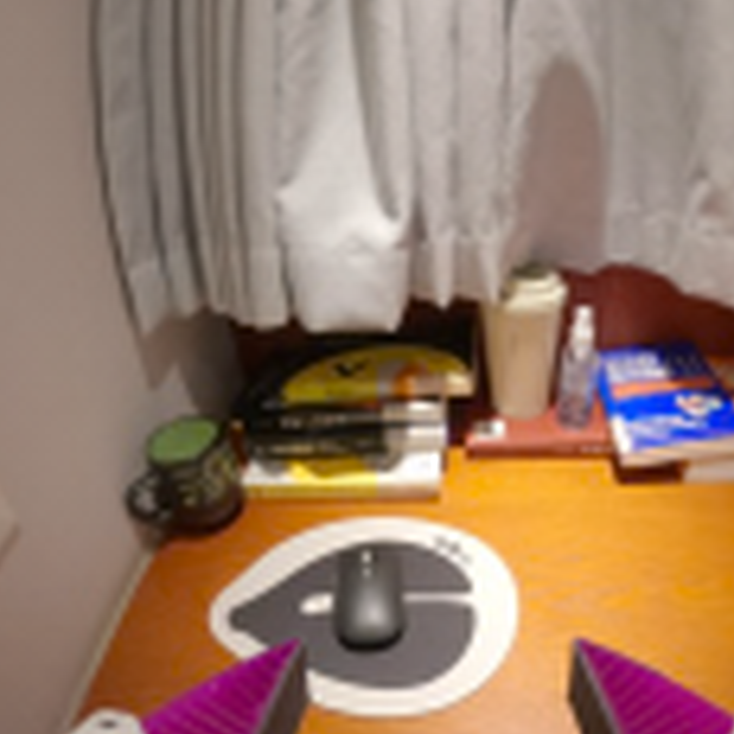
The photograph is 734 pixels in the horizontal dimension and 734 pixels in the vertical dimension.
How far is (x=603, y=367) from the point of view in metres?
0.644

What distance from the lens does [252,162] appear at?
0.439m

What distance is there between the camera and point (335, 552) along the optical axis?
50.4cm

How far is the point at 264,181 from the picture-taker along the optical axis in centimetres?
44.5

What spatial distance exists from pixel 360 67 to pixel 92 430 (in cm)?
39.2

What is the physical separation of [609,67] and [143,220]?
0.513 metres

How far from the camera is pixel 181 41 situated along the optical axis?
0.436 metres

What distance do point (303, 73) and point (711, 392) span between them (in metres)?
0.532

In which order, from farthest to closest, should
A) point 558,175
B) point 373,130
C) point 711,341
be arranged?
point 711,341 → point 558,175 → point 373,130

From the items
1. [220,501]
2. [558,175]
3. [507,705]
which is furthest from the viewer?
[220,501]

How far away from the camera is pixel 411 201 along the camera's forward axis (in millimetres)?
443

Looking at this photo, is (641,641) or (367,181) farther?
(367,181)

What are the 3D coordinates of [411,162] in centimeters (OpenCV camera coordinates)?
(3.3, -16.7, 43.3)

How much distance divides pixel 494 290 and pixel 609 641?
0.319 meters

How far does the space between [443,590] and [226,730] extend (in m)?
0.376

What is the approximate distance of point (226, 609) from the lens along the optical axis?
18.03 inches

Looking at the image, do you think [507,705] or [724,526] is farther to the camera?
[724,526]

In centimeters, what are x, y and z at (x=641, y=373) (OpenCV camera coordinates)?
(32.6, 0.1, 61.2)

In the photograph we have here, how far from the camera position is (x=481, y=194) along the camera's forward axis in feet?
1.506

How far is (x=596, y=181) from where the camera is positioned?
514 millimetres

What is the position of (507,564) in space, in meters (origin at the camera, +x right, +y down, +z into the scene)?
(0.122, 0.173, 0.458)

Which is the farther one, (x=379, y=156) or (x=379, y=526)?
(x=379, y=526)

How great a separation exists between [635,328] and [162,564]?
2.043ft
